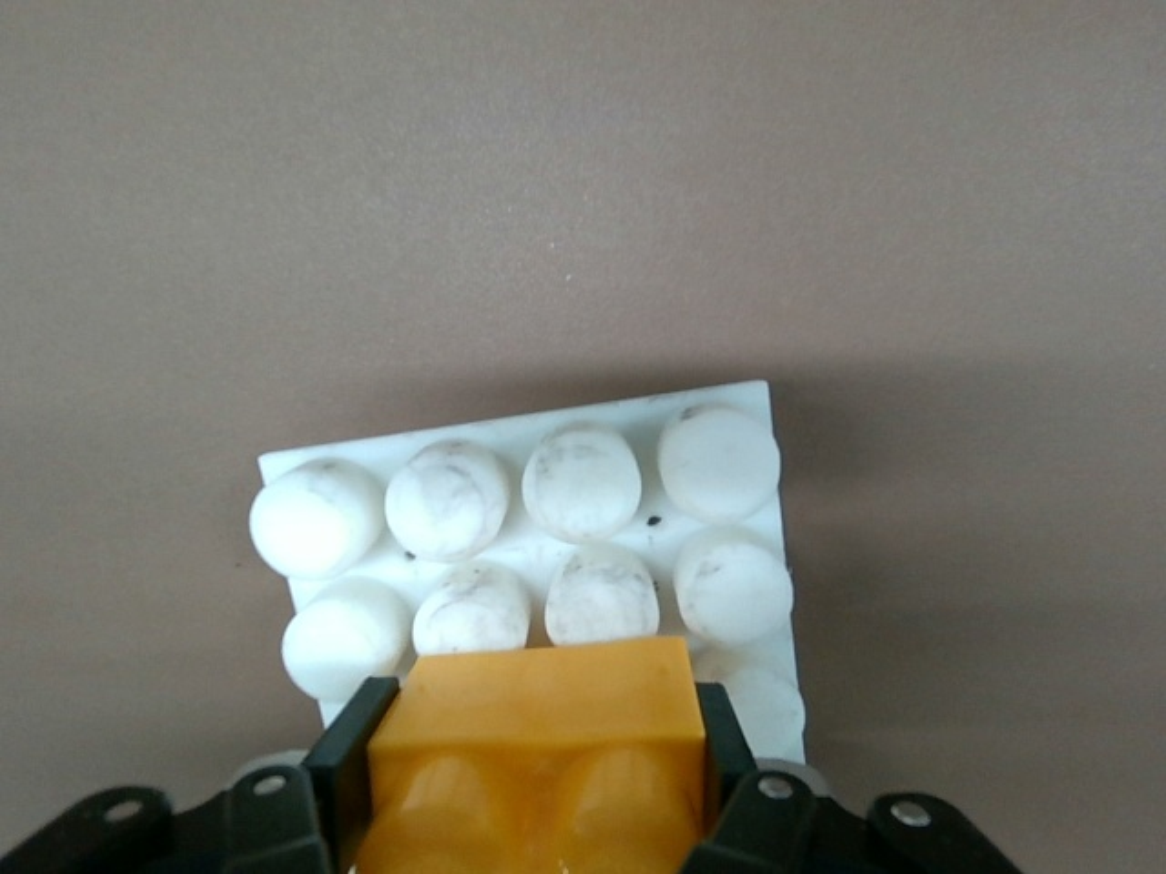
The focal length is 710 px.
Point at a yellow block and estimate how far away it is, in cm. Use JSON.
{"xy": [549, 701], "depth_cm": 13.7}
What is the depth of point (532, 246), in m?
0.169
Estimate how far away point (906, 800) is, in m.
0.105
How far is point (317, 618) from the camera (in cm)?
17.0
